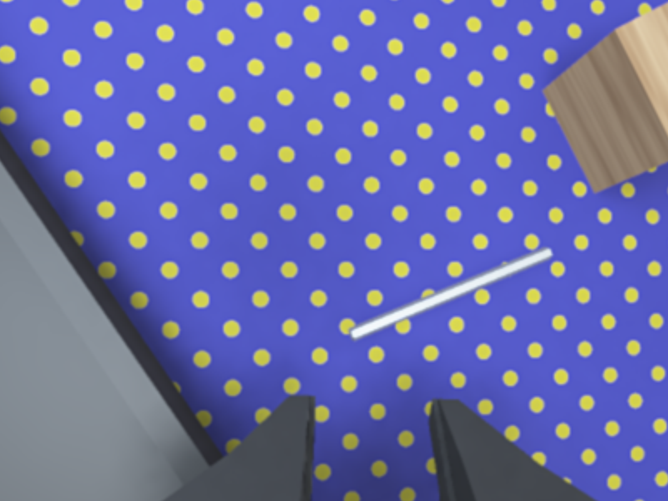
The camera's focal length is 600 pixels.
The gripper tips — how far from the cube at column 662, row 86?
0.115 m.
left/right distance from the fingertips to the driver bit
Right 0.025 m.
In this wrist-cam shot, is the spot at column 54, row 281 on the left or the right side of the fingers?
Left.
